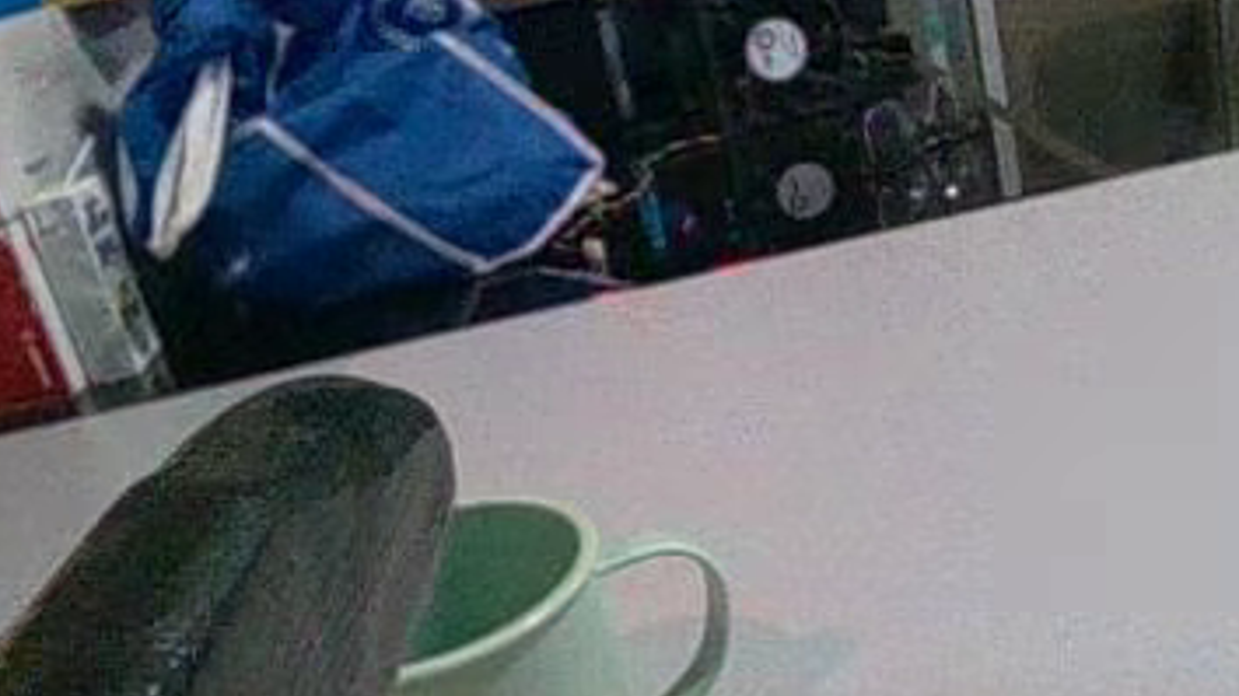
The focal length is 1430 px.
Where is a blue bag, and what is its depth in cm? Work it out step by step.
Pixel: (337, 138)
Endpoints: (133, 88), (601, 174)
Size in the image = √((601 − 133)² + (174 − 88)²) = 476 px
Real size ≈ 26.9 cm
Distance = focal length × real size / size in the image = 1430 × 26.9 / 476 = 80.8 cm
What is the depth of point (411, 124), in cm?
84.6
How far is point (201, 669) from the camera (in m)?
0.065
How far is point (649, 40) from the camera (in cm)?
109.9
